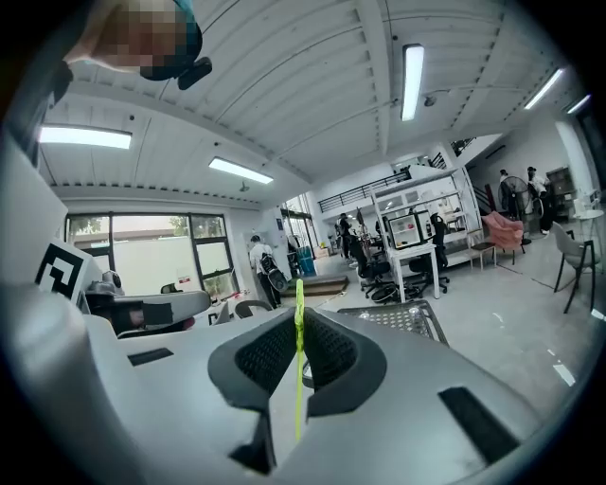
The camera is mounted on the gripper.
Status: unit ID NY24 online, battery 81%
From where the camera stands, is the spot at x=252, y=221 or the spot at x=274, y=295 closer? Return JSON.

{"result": "spot at x=274, y=295"}

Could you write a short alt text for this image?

Fisheye view over a grey gripper into a bright, white-ceilinged workspace with people and furniture.

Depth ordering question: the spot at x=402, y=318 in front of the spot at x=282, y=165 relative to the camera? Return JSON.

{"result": true}

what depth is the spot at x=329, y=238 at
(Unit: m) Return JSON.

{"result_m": 6.58}

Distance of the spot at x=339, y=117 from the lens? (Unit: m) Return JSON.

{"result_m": 1.69}

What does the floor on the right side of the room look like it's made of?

It looks like smooth, pale grey concrete or a similar hard, polished surface.

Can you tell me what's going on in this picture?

A wide fisheye view from a gripper holding a thin yellow-green strip shows a bright workshop-like room with desks, chairs, shelving and several people in the background.

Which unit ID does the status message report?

NY24

